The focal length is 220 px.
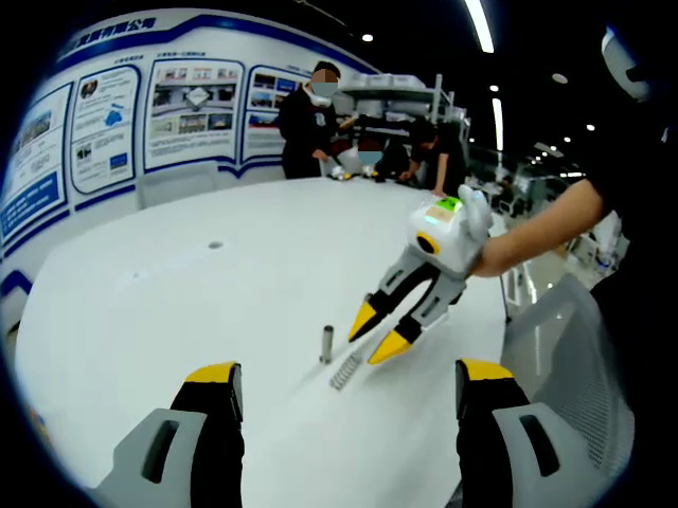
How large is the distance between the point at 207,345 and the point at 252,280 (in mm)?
157

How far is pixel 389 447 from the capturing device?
6.43 inches

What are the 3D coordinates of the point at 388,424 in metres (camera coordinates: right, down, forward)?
(0.046, 0.174, 0.187)

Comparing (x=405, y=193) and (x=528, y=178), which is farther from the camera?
(x=528, y=178)

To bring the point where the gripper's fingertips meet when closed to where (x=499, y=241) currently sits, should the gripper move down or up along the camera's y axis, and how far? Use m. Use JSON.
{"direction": "up", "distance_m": 0.080}

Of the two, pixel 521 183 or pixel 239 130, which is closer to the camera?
pixel 239 130

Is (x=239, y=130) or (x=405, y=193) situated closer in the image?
(x=405, y=193)

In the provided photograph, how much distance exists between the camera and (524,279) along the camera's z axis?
59.4cm

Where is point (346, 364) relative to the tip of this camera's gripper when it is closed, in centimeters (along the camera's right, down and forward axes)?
(0.0, 6.8, 13.5)

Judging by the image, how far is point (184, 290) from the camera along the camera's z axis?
319 millimetres

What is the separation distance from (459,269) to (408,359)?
5.79 inches

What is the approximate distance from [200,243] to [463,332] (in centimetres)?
58.6

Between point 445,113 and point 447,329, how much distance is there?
9.920ft

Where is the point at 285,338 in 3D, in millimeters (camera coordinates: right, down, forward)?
(-79, 105, 280)

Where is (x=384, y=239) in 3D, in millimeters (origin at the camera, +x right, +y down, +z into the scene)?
(109, -55, 611)

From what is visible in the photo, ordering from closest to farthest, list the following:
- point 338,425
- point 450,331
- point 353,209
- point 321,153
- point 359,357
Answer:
point 338,425
point 359,357
point 450,331
point 353,209
point 321,153

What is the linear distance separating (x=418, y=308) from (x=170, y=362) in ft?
1.013

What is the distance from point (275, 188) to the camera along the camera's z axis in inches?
40.02

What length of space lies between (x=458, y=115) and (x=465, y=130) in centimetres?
48.5

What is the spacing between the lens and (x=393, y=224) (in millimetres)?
735

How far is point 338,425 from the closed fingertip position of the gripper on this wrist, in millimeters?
130

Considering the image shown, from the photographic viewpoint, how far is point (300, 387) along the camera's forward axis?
0.218 metres

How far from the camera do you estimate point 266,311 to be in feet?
1.042

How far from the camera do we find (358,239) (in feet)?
1.916

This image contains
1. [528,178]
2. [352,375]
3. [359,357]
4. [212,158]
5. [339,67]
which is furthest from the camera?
[528,178]

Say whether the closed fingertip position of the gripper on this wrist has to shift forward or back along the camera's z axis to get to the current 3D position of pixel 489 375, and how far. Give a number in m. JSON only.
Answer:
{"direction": "back", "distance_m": 0.037}

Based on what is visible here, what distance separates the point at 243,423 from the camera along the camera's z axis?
165 mm
